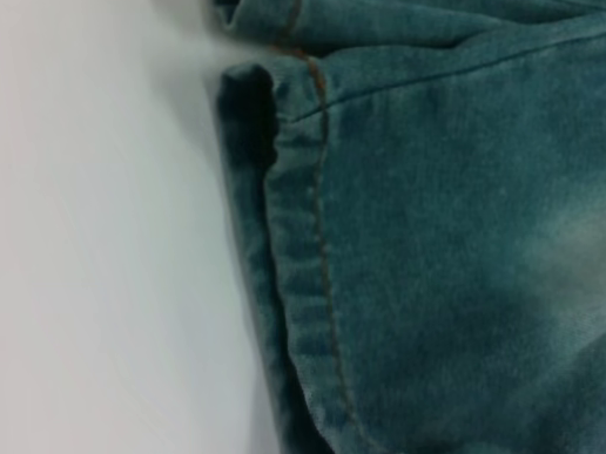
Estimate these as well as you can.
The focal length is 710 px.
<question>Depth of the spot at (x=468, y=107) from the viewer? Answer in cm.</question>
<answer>~24.9 centimetres</answer>
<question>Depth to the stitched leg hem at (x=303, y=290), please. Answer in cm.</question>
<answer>~21.8 centimetres</answer>
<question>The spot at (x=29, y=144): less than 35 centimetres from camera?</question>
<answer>yes</answer>
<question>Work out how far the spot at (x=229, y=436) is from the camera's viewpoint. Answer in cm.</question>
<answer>~20.0 centimetres</answer>
